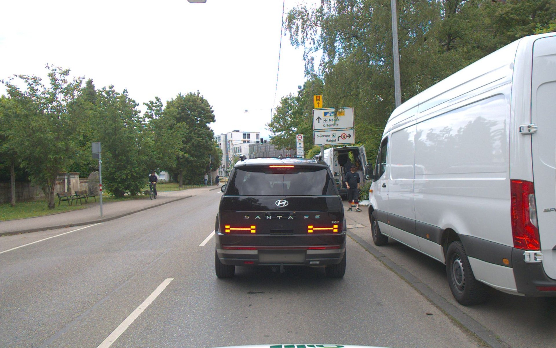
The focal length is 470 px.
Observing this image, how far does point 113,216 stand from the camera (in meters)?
19.6

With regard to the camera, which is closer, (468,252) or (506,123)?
(506,123)

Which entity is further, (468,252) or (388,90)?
(388,90)

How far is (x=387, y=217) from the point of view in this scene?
8748 mm

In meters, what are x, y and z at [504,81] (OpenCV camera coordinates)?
(2.10, -0.80, 4.43)

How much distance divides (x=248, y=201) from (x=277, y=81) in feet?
65.5

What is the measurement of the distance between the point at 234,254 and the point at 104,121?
2727 centimetres

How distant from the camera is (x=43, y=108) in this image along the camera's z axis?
70.4ft

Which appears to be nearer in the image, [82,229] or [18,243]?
[18,243]

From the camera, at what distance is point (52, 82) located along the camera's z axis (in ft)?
71.1

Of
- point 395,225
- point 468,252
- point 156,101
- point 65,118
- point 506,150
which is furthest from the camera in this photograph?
point 156,101

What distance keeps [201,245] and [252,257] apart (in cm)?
416

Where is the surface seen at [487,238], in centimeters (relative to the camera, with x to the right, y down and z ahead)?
(205, 64, 468)

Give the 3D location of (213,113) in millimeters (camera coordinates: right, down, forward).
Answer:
(-8903, -7064, 60131)

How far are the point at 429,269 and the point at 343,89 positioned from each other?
16.1 m

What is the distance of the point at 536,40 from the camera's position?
406 centimetres

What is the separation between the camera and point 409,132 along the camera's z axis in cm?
728

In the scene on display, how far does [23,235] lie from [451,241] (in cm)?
1358

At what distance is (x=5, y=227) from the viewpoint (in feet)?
52.3

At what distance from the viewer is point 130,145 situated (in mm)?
31772

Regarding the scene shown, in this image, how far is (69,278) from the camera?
7119 millimetres

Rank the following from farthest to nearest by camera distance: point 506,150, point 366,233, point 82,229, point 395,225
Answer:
point 82,229 > point 366,233 > point 395,225 > point 506,150

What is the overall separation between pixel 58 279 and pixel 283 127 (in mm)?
56554
